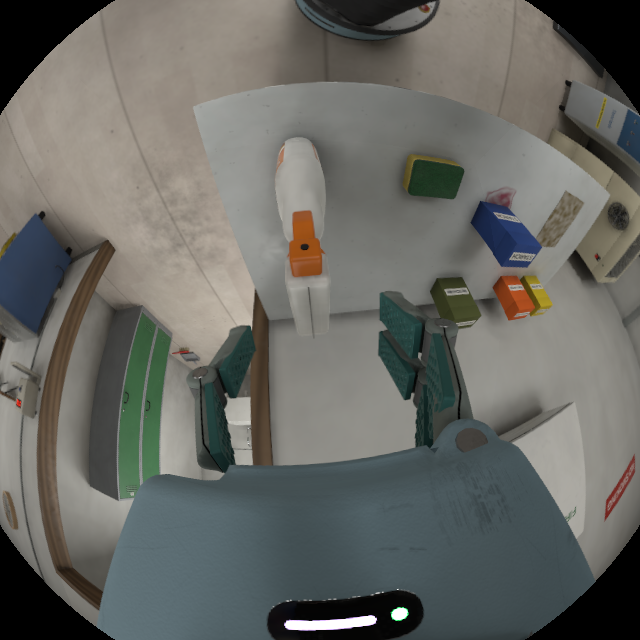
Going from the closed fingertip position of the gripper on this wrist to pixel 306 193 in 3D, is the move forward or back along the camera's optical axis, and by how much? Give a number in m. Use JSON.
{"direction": "forward", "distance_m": 0.060}

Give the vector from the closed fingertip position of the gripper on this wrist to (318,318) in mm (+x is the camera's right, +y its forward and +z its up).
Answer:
(1, 22, 14)

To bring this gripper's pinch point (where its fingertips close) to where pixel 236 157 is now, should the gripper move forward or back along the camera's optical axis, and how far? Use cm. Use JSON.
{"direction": "forward", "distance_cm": 12.9}

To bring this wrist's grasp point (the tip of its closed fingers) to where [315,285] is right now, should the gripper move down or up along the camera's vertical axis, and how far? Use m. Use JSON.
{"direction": "up", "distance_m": 0.031}

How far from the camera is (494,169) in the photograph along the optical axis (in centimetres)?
27.2

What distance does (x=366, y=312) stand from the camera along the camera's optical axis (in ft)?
2.233

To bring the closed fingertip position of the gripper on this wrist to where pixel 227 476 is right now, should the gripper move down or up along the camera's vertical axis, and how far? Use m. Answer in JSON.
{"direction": "down", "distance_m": 0.019}

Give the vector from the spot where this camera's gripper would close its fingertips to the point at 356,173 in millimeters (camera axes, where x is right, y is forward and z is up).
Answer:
(59, 176, 242)

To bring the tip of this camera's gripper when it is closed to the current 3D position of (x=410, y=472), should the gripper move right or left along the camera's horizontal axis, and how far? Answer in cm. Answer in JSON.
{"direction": "right", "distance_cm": 1.8}

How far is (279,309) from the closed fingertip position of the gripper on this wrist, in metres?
0.495

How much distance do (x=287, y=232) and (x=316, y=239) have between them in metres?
0.097

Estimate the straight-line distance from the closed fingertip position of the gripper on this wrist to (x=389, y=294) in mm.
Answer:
49

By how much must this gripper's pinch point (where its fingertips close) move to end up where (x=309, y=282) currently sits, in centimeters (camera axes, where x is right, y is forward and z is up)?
(-0.4, -1.2, 3.2)

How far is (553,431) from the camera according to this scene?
0.308 m

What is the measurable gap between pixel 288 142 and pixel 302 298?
242 millimetres

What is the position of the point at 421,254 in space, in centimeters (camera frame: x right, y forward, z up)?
(23.2, 47.4, 15.0)

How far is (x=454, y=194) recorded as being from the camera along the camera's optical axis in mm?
302

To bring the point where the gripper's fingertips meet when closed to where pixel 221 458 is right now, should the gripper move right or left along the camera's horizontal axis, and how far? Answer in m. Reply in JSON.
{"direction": "left", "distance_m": 0.028}

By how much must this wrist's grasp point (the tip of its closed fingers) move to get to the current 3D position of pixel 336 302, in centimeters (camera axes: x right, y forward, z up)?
(4.6, 48.0, 5.9)
